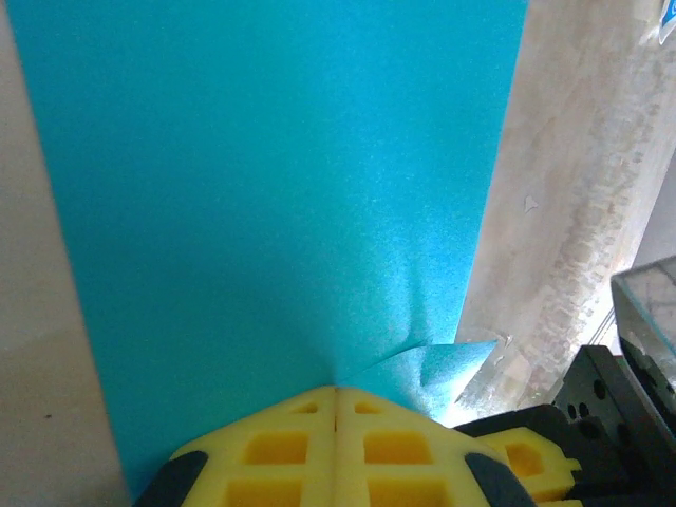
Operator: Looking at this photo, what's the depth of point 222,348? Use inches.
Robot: Around 2.6 inches.
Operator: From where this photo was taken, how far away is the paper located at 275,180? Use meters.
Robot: Around 0.063 meters.
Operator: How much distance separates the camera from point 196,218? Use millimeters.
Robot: Around 55 millimeters.
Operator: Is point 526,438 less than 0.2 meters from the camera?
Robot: Yes.
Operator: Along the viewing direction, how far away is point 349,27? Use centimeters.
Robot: Around 6.3 centimeters.
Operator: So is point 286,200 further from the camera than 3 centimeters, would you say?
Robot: Yes.
